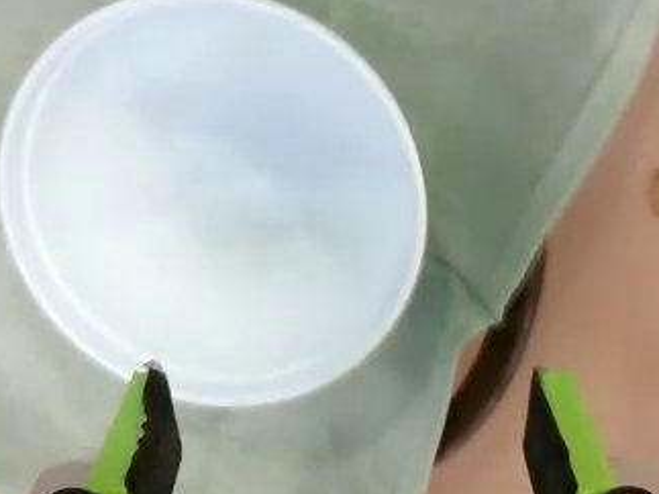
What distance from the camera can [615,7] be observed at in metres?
0.180

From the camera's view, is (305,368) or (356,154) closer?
(356,154)

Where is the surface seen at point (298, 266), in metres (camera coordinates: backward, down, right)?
(-0.192, 0.005, -0.008)

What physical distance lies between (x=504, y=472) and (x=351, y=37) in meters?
0.169

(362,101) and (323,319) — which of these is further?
(323,319)

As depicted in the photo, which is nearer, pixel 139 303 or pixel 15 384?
pixel 139 303

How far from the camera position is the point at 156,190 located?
0.189m

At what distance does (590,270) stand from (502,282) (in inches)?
1.74

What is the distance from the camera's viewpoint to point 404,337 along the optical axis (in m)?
0.242

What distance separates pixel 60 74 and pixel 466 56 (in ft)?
0.375

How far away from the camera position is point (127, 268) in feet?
0.646

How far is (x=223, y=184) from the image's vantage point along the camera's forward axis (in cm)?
18.7

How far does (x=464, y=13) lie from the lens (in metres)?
0.204

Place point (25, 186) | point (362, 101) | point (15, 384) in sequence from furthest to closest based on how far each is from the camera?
point (15, 384) → point (25, 186) → point (362, 101)

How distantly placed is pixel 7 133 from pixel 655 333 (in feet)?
0.706

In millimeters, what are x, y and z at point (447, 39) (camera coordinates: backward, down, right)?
(-209, -60, 35)

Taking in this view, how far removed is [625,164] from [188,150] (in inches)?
5.23

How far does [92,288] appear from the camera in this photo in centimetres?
20.0

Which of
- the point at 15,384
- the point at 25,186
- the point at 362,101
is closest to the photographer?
the point at 362,101

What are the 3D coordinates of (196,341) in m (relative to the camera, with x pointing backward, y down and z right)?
(-0.202, 0.026, -0.037)

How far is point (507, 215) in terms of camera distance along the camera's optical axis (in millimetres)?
212

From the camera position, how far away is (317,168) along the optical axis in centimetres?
18.2

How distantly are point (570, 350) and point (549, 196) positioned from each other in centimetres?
7.2
